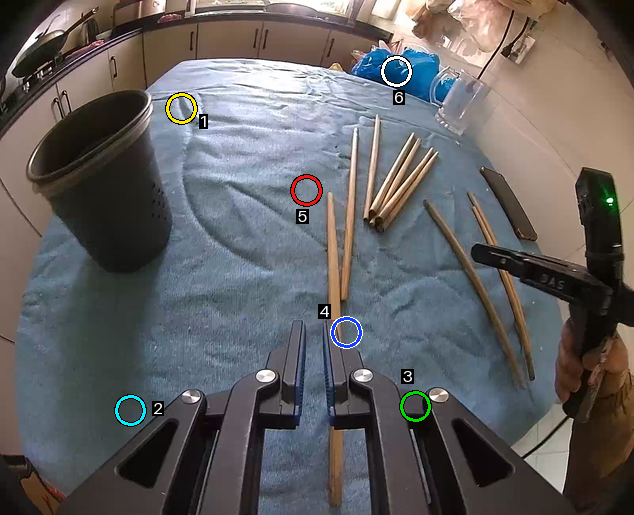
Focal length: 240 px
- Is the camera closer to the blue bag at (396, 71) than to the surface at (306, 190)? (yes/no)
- no
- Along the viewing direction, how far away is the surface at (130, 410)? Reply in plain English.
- Approximately 9.6 cm.
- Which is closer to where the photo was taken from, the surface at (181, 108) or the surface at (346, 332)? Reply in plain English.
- That would be the surface at (346, 332).
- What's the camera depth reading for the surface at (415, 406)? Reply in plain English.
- 6.5 cm or so.
